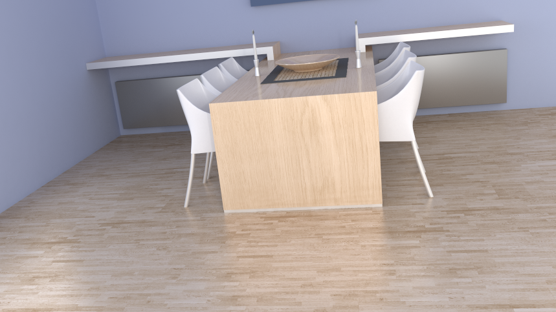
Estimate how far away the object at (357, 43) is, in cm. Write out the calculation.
Edges: (356, 19), (359, 68)
Actual size ~ 35.6 cm
Size in the image = sqrt((359 - 356)**2 + (68 - 19)**2) = 49 px
Focal length ~ 570 px
Depth = focal length * actual size / size in the image = 570 * 35.6 / 49 = 414.1 cm
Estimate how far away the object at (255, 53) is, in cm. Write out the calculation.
Edges: (253, 30), (257, 76)
Actual size ~ 34.6 cm
Size in the image = sqrt((257 - 253)**2 + (76 - 30)**2) = 46 px
Depth = focal length * actual size / size in the image = 570 * 34.6 / 46 = 428.7 cm
